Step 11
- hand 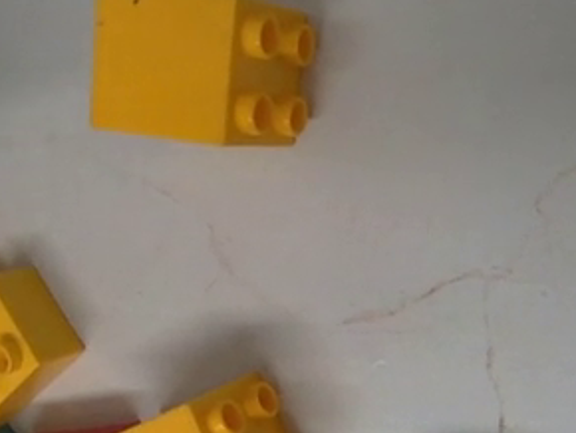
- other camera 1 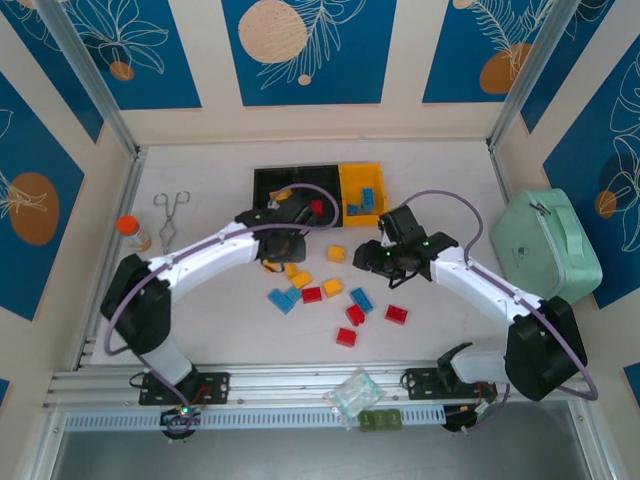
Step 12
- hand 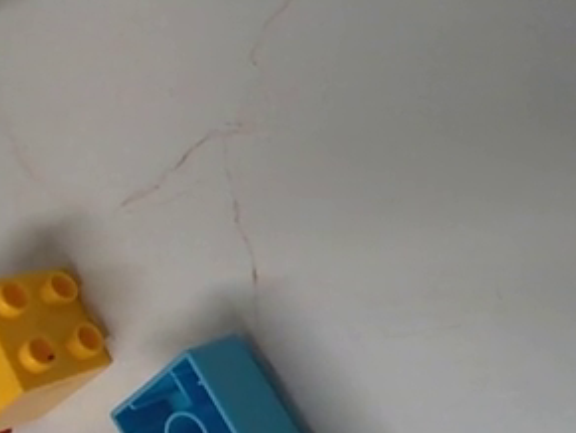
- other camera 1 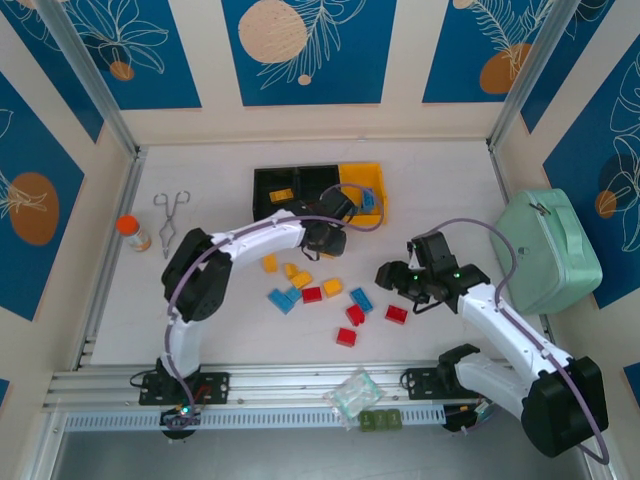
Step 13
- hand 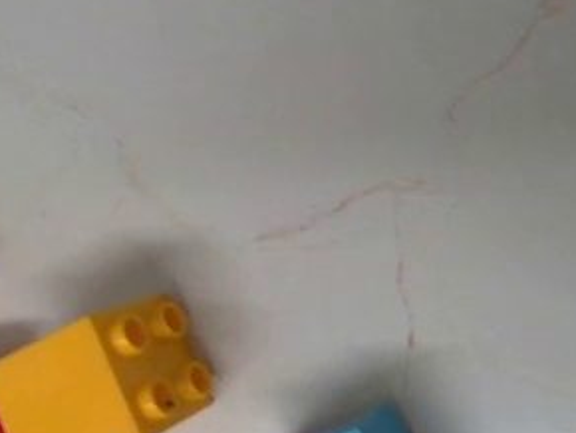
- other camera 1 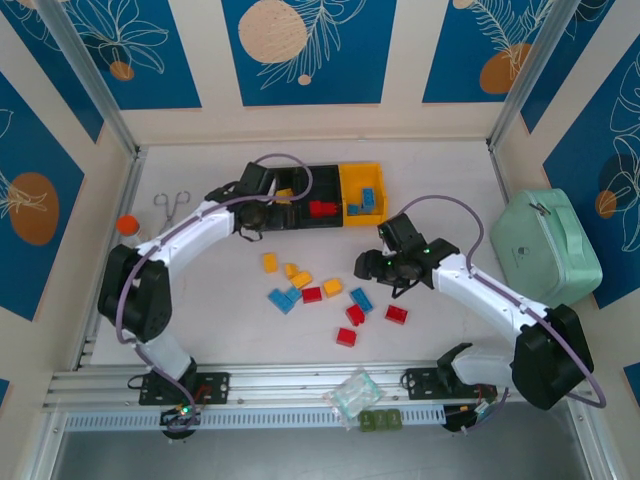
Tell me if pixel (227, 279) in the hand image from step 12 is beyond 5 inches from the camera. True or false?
true

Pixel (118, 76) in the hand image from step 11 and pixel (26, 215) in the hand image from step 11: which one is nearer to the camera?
pixel (118, 76) in the hand image from step 11

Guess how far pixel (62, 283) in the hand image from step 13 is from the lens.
8.5 inches

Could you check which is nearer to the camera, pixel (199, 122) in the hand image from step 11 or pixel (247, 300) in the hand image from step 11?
pixel (199, 122) in the hand image from step 11

